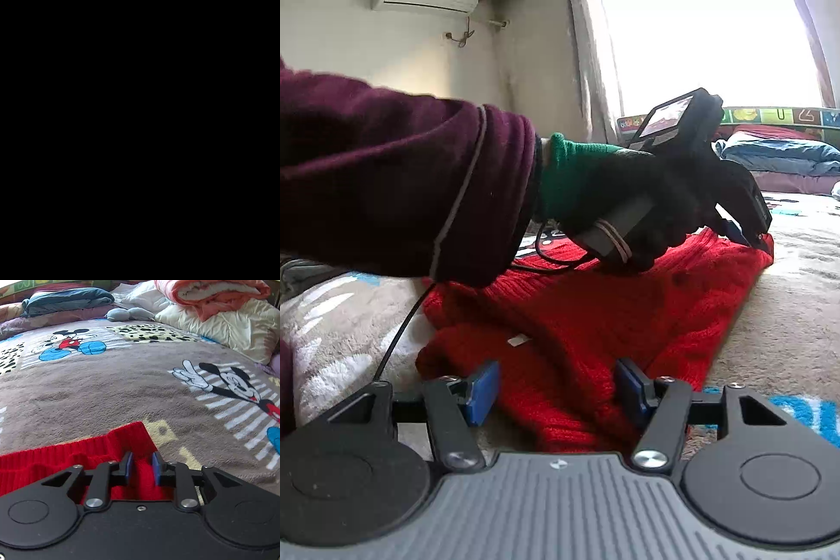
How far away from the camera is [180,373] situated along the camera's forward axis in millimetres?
305

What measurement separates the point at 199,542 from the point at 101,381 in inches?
10.11

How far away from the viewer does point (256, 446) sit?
182 mm

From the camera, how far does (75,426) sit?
0.601 ft

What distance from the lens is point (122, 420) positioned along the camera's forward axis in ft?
0.652

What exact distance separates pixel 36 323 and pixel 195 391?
897mm

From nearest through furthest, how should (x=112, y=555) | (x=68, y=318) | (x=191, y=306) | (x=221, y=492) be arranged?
(x=112, y=555) < (x=221, y=492) < (x=191, y=306) < (x=68, y=318)

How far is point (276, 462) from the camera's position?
0.527ft

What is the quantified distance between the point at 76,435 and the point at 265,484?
0.771ft

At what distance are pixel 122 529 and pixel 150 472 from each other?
0.280 ft

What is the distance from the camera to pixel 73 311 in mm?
712

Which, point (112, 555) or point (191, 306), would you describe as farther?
point (191, 306)

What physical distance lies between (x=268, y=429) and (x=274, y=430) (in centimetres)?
1.7

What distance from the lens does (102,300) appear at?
765 mm

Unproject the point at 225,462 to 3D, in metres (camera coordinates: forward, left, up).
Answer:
(0.165, -0.100, -0.049)

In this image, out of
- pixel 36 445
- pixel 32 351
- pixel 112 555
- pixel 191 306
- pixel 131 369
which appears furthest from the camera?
pixel 191 306

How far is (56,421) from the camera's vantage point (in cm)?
18.4

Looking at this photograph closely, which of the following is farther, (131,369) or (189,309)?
(189,309)

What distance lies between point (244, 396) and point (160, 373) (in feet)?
0.587

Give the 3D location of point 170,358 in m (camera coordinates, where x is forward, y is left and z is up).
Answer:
(0.357, -0.073, 0.146)

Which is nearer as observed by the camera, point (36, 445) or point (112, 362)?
point (36, 445)

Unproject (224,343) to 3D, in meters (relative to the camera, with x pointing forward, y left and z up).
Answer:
(0.521, -0.334, 0.304)

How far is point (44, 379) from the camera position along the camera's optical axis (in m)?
0.253
